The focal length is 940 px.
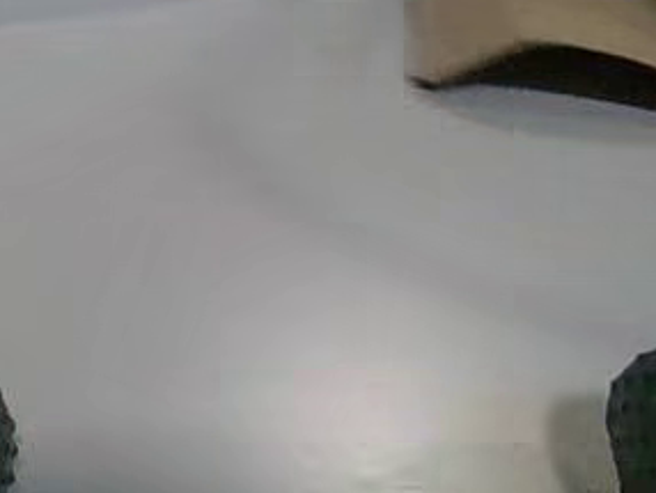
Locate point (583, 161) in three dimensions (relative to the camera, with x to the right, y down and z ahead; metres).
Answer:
(0.042, -0.014, 0.163)

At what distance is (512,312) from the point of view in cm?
13.1

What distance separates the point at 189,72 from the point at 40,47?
29 mm

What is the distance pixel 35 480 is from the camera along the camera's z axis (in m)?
0.101

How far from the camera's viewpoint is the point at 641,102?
0.179 metres

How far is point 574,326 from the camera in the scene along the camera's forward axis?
0.429 feet

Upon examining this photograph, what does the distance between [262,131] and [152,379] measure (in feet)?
0.196

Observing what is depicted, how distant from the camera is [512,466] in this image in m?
0.111

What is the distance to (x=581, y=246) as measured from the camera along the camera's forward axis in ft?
0.476

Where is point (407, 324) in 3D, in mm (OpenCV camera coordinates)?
(10, 11, 128)

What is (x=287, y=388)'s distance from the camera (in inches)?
4.60

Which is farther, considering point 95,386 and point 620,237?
point 620,237

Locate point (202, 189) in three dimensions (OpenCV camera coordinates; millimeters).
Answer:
(-20, -9, 147)

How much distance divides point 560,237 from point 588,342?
0.90 inches

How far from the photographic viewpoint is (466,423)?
0.379ft

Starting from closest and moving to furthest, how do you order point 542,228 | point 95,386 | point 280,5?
point 95,386
point 542,228
point 280,5

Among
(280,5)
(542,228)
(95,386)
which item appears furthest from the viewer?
(280,5)

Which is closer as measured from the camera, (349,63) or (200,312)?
(200,312)

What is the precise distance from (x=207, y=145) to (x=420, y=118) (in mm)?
38

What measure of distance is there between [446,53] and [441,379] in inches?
3.07

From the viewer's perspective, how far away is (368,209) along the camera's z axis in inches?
5.78

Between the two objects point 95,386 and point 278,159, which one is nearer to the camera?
point 95,386
